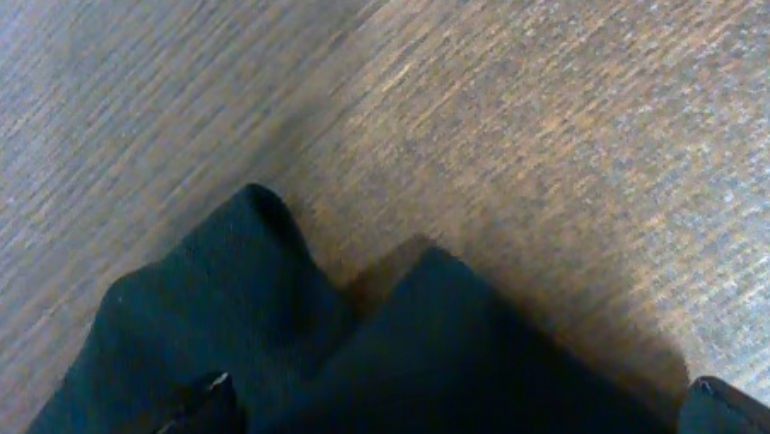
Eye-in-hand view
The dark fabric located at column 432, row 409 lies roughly 1.2 cm from the fingertips.
